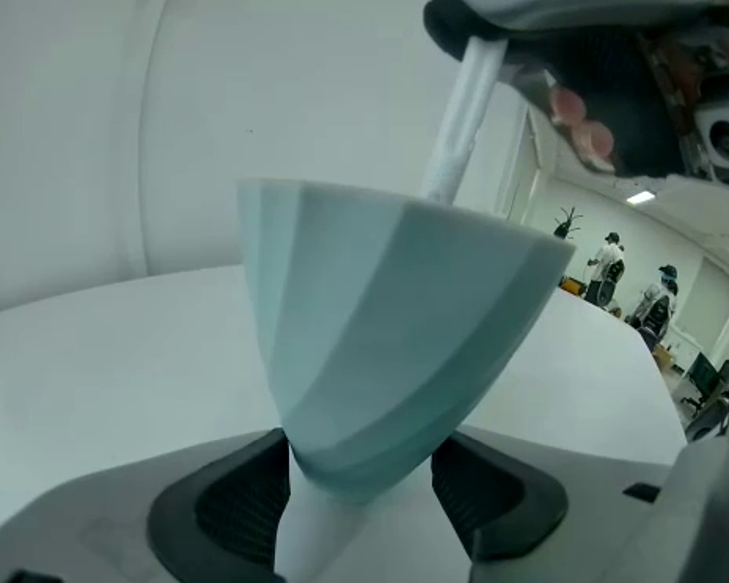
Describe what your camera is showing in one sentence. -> A pale blue-green faceted cup is held between black-padded gripper jaws while another gripper holds a white stick at its rim, with a white table, a pale wall and people in the room behind.
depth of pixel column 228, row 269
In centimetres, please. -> 31.0 cm
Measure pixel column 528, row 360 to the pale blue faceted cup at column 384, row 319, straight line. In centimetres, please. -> 24.8 cm
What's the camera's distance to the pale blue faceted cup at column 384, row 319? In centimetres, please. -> 3.7 cm
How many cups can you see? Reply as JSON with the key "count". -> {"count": 1}
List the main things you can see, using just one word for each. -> cup, stick, grippers, table, wall, people, chair, monitor
